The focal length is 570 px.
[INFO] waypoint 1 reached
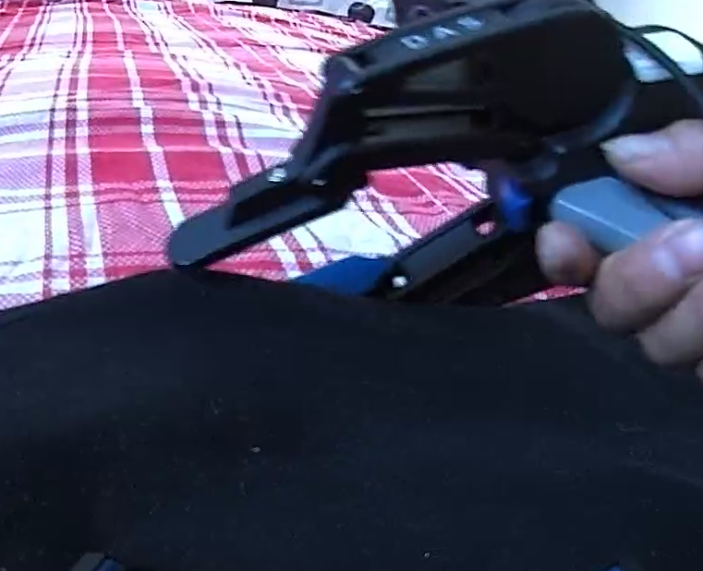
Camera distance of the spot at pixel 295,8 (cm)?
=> Maybe 136.9 cm.
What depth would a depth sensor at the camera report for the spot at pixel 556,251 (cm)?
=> Somewhere near 16.1 cm.
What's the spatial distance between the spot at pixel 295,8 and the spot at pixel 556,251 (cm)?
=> ~142.7 cm
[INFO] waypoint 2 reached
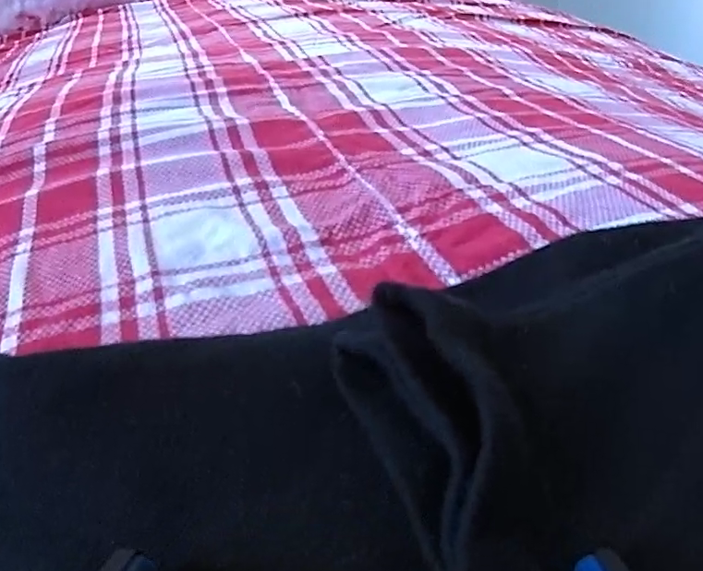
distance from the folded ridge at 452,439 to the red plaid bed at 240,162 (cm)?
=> About 22.5 cm apart.
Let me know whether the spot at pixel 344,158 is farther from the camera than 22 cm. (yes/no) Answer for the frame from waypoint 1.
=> No
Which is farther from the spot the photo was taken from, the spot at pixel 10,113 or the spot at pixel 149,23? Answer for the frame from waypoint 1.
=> That's the spot at pixel 149,23.
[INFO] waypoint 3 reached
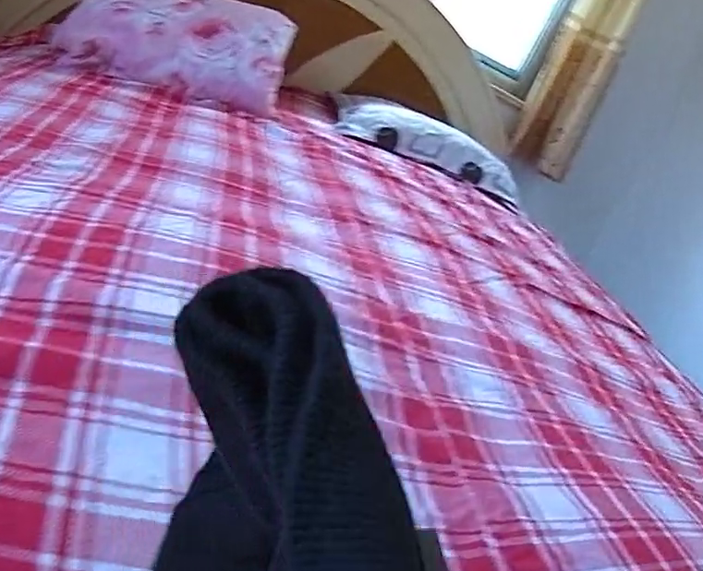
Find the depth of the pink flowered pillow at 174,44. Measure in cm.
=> It's about 116.1 cm away.
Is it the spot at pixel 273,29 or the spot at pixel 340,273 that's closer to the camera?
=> The closer one is the spot at pixel 340,273.
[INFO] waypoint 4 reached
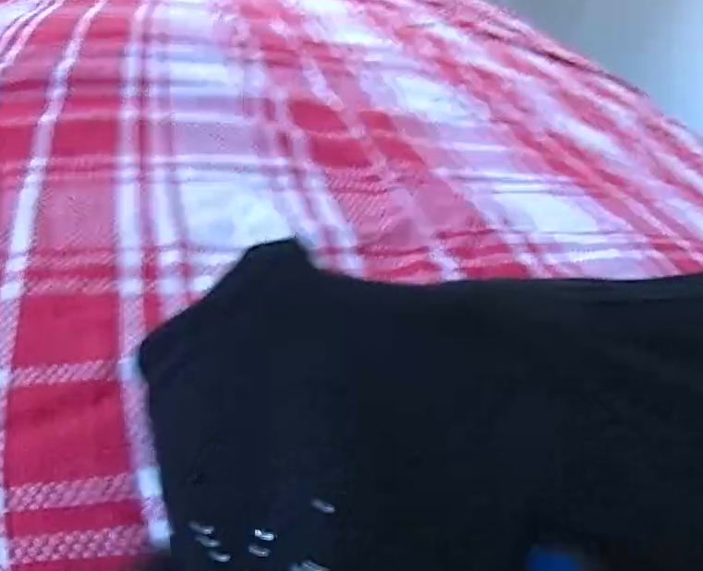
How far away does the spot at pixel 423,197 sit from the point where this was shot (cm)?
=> Maybe 27.3 cm.
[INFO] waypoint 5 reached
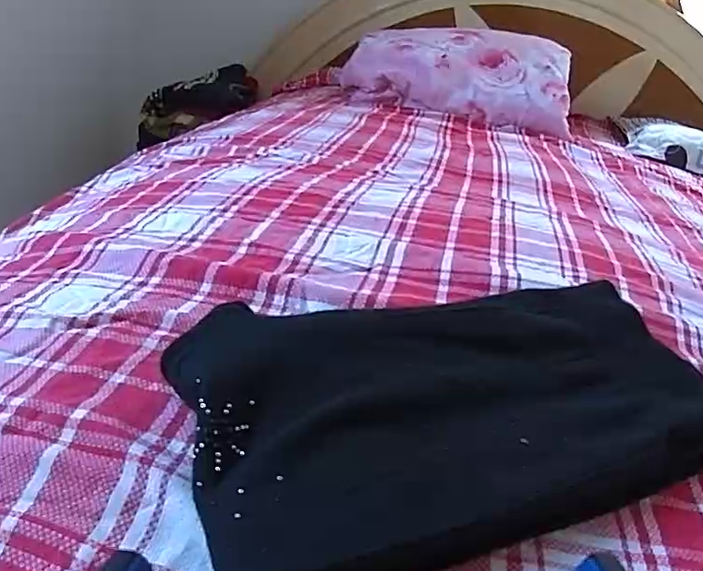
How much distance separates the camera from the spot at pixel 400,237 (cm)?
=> Roughly 52.6 cm.
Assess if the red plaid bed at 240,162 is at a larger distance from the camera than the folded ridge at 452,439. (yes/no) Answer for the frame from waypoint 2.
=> Yes
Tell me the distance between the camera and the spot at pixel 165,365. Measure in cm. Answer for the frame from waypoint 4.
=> The spot at pixel 165,365 sits about 12.8 cm away.
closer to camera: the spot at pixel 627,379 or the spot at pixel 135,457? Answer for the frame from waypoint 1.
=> The spot at pixel 135,457 is closer.
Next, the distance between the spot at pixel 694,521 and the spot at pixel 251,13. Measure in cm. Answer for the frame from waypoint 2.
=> About 84.8 cm.
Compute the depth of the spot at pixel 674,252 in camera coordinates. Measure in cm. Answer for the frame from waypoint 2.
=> The camera is 17.0 cm from the spot at pixel 674,252.
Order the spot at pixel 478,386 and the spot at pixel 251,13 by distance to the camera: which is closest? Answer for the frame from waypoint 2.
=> Pretty sure it's the spot at pixel 478,386.
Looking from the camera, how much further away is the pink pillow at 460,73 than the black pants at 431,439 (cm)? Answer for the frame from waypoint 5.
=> 102.3 cm farther.
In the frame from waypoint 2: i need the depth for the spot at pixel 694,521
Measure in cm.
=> That's 10.8 cm.
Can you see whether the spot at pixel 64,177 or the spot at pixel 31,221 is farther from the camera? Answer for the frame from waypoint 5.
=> The spot at pixel 64,177 sits farther back.
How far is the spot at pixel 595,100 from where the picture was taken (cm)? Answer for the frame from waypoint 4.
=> I'd estimate 66.3 cm.
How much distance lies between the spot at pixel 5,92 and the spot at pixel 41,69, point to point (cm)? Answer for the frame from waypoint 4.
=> About 3.7 cm apart.
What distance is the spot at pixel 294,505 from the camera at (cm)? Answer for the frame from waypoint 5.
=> Depth: 20.8 cm.
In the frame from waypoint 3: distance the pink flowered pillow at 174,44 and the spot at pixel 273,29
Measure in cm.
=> Roughly 25.6 cm.
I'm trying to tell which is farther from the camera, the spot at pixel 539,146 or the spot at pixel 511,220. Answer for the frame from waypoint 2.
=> The spot at pixel 539,146 sits farther back.
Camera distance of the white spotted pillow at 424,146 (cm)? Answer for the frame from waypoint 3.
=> 157.5 cm, roughly.
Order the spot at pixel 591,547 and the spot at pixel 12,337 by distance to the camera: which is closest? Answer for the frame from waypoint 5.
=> I'd say the spot at pixel 591,547.
